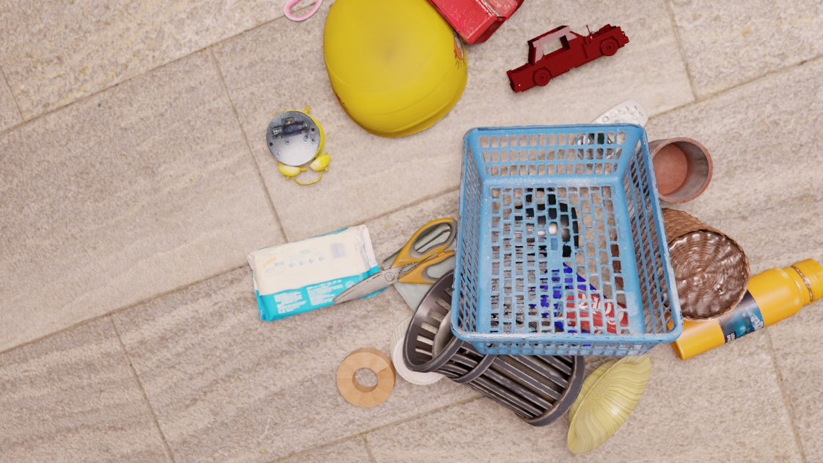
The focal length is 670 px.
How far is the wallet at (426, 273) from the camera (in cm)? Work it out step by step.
Edge pixels: (394, 287), (456, 231)
Actual span ≈ 13.0 cm
Apparent span = √((456 − 394)² + (287 − 231)²) = 84 px
Depth = focal length × actual span / apparent span = 670 × 13.0 / 84 = 103.7 cm
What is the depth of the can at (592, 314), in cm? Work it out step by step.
Edge pixels: (555, 320), (628, 323)
Actual span ≈ 10.4 cm
Apparent span = √((628 − 555)² + (323 − 320)²) = 73 px
Depth = focal length × actual span / apparent span = 670 × 10.4 / 73 = 95.5 cm
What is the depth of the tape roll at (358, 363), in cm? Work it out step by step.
Edge pixels: (365, 347), (365, 407)
Actual span ≈ 9.8 cm
Apparent span = 407 − 347 = 60 px
Depth = focal length × actual span / apparent span = 670 × 9.8 / 60 = 109.4 cm
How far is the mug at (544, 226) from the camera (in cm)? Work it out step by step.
Edge pixels: (546, 187), (546, 257)
Actual span ≈ 10.5 cm
Apparent span = 257 − 187 = 70 px
Depth = focal length × actual span / apparent span = 670 × 10.5 / 70 = 100.5 cm
